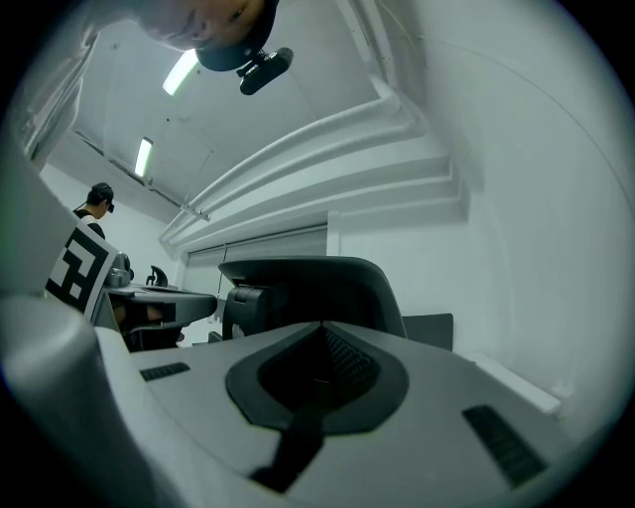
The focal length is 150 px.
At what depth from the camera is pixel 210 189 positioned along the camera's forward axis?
1.180 meters

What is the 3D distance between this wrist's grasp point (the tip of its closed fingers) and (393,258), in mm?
942

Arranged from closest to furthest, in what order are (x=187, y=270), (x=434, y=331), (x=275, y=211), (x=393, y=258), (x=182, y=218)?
(x=434, y=331)
(x=393, y=258)
(x=275, y=211)
(x=182, y=218)
(x=187, y=270)

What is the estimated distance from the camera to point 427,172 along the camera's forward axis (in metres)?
0.850

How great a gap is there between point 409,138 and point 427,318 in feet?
3.442

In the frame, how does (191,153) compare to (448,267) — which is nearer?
(448,267)

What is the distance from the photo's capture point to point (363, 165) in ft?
3.175

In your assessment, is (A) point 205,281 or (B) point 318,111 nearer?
(B) point 318,111

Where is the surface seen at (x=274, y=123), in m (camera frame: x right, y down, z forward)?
(-0.619, -1.768, 1.661)

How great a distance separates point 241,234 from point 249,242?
5.34 inches

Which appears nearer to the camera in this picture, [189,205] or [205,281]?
[189,205]

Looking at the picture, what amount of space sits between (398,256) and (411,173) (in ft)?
1.959

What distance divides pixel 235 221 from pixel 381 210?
5.057 ft

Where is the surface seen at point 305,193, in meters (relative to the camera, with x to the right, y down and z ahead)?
(-0.115, -0.472, 1.189)

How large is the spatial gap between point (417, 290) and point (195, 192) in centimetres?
441.9

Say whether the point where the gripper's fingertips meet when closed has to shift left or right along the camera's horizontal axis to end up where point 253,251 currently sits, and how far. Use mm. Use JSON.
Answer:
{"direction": "left", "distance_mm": 752}

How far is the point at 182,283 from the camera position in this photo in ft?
8.234

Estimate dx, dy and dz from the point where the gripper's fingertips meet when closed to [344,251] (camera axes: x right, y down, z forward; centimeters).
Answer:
(19.3, -5.0, 96.7)

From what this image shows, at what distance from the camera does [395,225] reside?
960 millimetres

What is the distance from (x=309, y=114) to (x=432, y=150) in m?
1.595

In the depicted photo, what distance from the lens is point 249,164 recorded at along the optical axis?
925 mm

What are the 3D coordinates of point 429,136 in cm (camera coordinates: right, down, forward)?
(84.4, -88.0, 82.4)

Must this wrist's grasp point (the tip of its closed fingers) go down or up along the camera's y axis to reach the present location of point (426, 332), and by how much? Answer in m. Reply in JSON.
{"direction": "down", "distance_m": 0.399}

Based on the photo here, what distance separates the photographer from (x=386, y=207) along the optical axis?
1017 mm

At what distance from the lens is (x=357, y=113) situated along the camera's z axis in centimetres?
58.4

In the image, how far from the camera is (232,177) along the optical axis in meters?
1.046

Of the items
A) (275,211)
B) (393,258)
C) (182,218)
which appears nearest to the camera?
(393,258)
